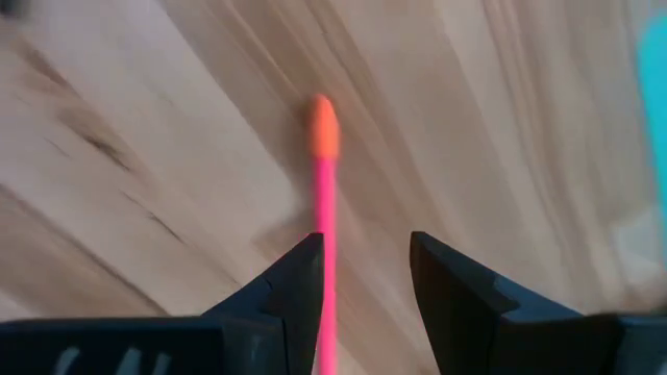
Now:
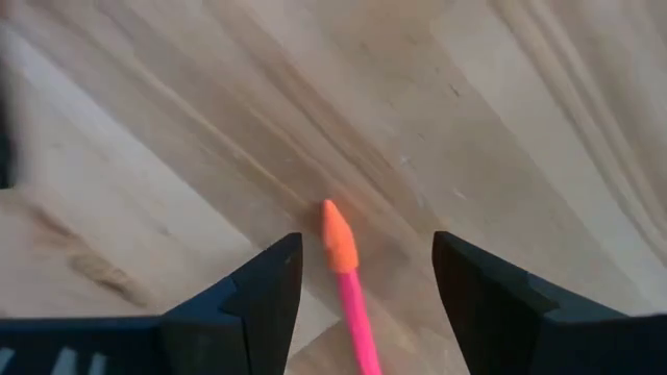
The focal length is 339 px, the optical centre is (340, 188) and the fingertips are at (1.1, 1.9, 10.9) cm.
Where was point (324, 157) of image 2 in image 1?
[324, 60]
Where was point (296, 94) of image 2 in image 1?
out of view
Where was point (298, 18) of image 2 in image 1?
out of view
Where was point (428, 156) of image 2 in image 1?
[404, 79]
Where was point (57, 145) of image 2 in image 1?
out of view
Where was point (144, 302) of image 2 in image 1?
[134, 168]
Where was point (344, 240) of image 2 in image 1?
[329, 132]
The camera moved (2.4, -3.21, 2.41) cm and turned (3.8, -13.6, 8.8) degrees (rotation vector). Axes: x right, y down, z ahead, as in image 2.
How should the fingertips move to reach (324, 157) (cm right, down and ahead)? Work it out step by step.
Match in image 1: (324, 60)
Lens distortion: small
With the camera's turn undone = (324, 60) rotated by (-3.8, 13.6, -8.8) degrees = (387, 82)
Parallax in y = 82 - 157 = -75 px
Pixels from centre = 82 - 188 = -106 px
Depth = (focal length * move down - pixels from centre * move ahead) / parallax = (339 * (-3.21) - (-106) * 2.41) / (-75) = (-1088.19 - (-255.46)) / (-75) = -832.73 / (-75) = 11.1 cm
Right of the camera = (x - centre x) * depth / focal length = (324 - 340) * 11.1 / 339 = -0.5 cm
Down from the camera = (y - centre y) * depth / focal length = (157 - 188) * 11.1 / 339 = -1.0 cm
Offset = (right, down, depth) - fingertips = (-0.5, -1.0, 11.1) - (1.1, 1.9, 10.9) = (-1.6, -2.9, 0.2) cm
Is that point where the fingertips would close? no
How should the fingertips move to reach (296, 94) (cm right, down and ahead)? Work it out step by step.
Match in image 1: out of view, so can't triangulate
Depth by eye ~ 10.5 cm
Right of the camera = (x - centre x) * depth / focal length = (296 - 340) * 10.5 / 339 = -1.4 cm
Down from the camera = (y - centre y) * depth / focal length = (94 - 188) * 10.5 / 339 = -2.9 cm
Offset = (right, down, depth) - fingertips = (-1.4, -2.9, 10.5) - (1.1, 1.9, 10.9) = (-2.5, -4.8, -0.4) cm
Is that point where the fingertips would close? no
